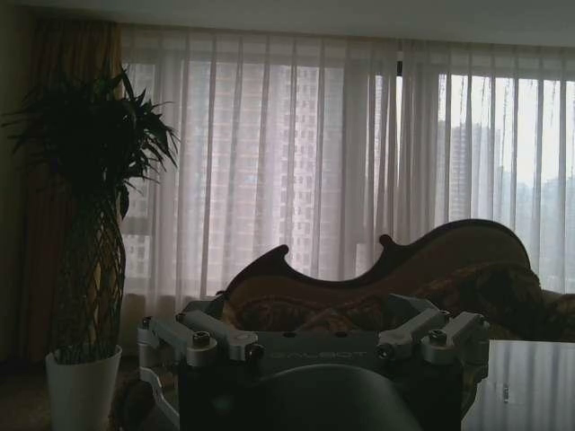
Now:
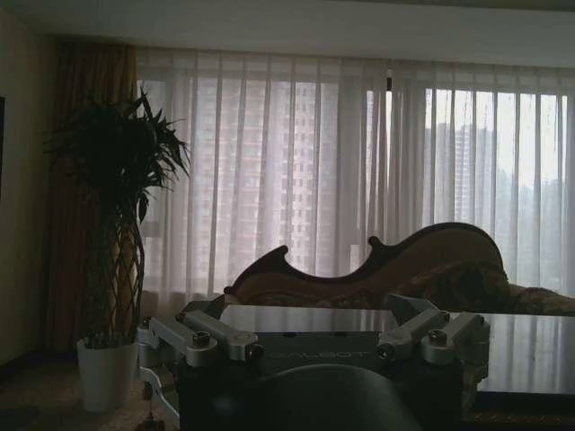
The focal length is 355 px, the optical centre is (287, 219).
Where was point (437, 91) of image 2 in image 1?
[452, 76]
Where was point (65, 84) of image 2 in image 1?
[41, 66]
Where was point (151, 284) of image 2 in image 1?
[138, 286]
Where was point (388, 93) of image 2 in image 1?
[398, 79]
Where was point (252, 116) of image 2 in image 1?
[250, 105]
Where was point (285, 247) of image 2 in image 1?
[285, 246]
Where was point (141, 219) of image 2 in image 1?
[123, 214]
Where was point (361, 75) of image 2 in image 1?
[369, 59]
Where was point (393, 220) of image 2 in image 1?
[403, 217]
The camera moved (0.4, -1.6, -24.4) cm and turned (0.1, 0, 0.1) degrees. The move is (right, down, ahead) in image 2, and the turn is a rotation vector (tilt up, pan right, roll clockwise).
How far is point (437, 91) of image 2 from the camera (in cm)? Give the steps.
In image 1: (452, 76)
Lens distortion: small
Without the rotation = (452, 76) rotated by (-0.1, 0, -0.1) degrees = (452, 76)
Parallax in x = 452 - 437 = 15 px
Pixels from centre = 452 - 287 = 165 px
Depth = (focal length * move right - pixels from centre * move ahead) / parallax = (355 * 0.4 - 165 * (-24.4)) / 15 = (142 - (-4026)) / 15 = 4168 / 15 = 277.9 cm
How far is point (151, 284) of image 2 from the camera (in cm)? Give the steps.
In image 1: (138, 286)
Lens distortion: small
Without the rotation = (138, 286) rotated by (-0.1, 0, -0.1) degrees = (138, 287)
Parallax in x = 138 - 151 = -13 px
Pixels from centre = 138 - 287 = -149 px
Depth = (focal length * move right - pixels from centre * move ahead) / parallax = (355 * 0.4 - (-149) * (-24.4)) / (-13) = (142 - 3635.6) / (-13) = -3493.6 / (-13) = 268.7 cm
